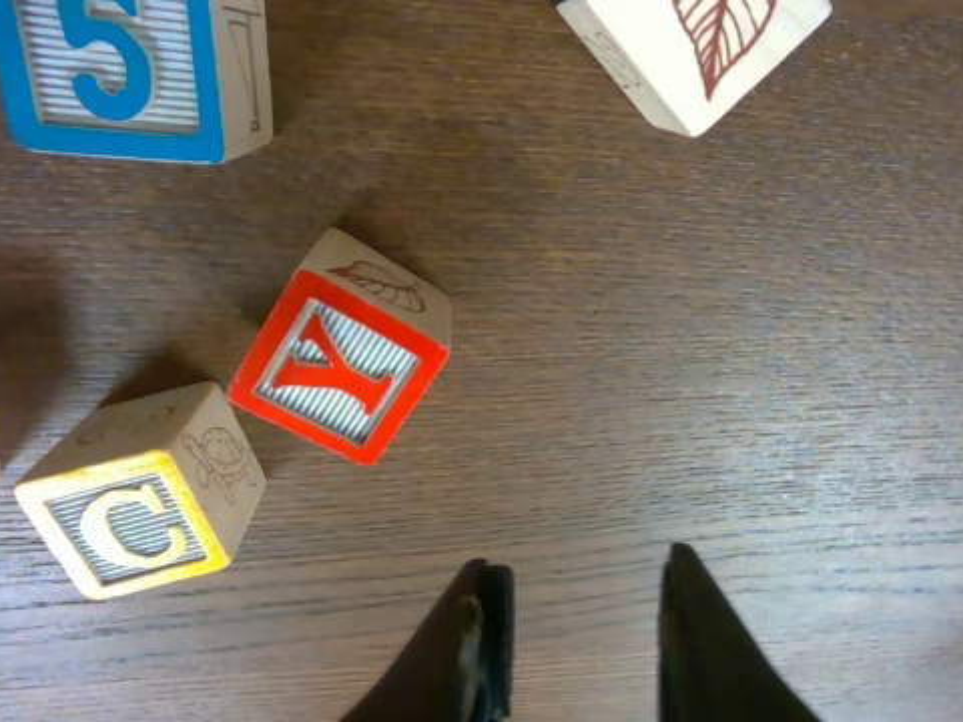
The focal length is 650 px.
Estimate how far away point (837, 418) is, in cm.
17.9
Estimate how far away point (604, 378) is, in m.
0.163
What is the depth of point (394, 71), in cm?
12.8
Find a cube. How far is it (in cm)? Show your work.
Pixel: (350, 351)
Edges: (273, 308), (421, 398)
Size in the image = sqrt((421 - 273)**2 + (398 - 308)**2) = 173 px
Physical size ~ 3.0 cm
Distance from the camera = focal length * physical size / size in the image = 650 * 3.0 / 173 = 11.3 cm
